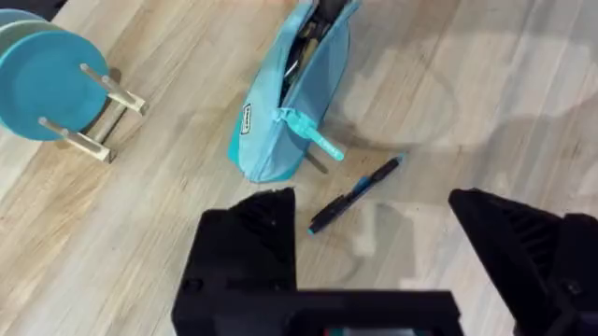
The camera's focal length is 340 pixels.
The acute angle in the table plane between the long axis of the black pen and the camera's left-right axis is 39 deg.
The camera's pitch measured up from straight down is 13 deg.
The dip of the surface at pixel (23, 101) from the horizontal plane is 81 deg.
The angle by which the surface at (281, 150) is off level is 72 deg.
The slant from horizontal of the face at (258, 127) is 63 deg.
